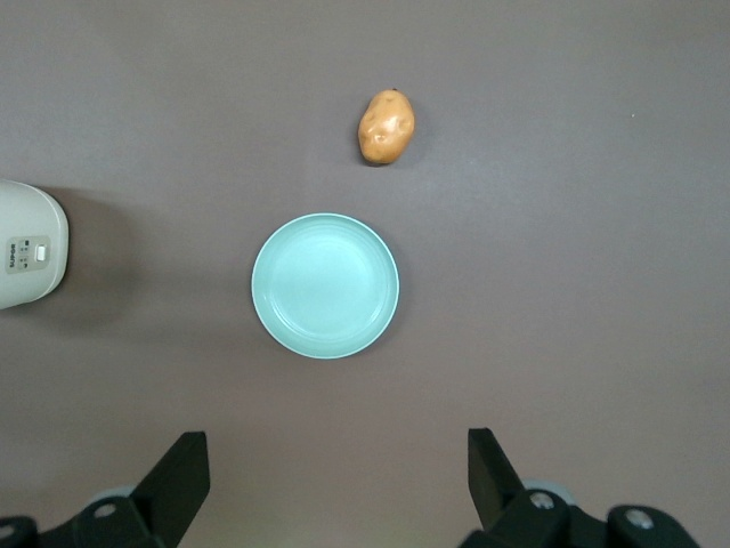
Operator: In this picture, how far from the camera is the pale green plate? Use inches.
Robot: 23.8
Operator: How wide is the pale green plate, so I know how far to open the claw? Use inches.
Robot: 7.8
